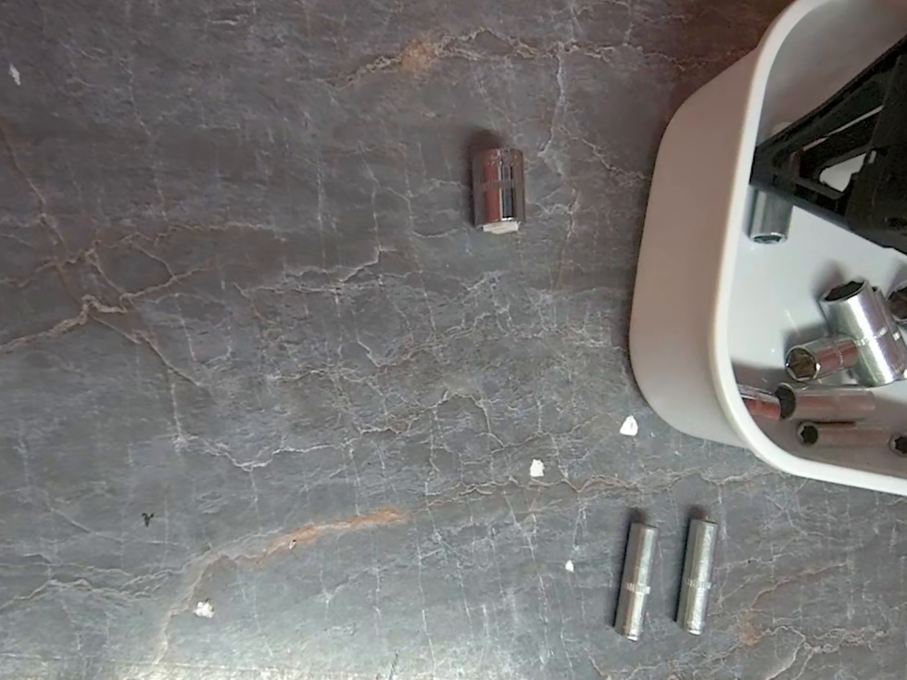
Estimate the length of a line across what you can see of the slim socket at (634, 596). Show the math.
Actual span ≈ 4.7 cm
Edge pixels: (628, 639), (645, 524)
Span in the image = sqrt((645 - 628)^2 + (639 - 524)^2) = 116 px
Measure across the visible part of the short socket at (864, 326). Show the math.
Actual span ≈ 4.9 cm
Edge pixels: (843, 282), (891, 382)
Span in the image = sqrt((891 - 843)^2 + (382 - 282)^2) = 111 px
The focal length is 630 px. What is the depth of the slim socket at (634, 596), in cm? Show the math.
Depth = focal length * actual span / span in the image = 630 * 4.7 / 116 = 25.5 cm
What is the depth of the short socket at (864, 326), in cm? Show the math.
Depth = focal length * actual span / span in the image = 630 * 4.9 / 111 = 27.8 cm
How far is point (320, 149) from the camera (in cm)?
23.3
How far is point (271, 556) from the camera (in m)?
0.23
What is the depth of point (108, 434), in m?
0.22
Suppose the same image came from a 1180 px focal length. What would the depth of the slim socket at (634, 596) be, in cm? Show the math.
Depth = focal length * actual span / span in the image = 1180 * 4.7 / 116 = 47.8 cm
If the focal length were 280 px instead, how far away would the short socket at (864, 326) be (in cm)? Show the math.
Depth = focal length * actual span / span in the image = 280 * 4.9 / 111 = 12.4 cm
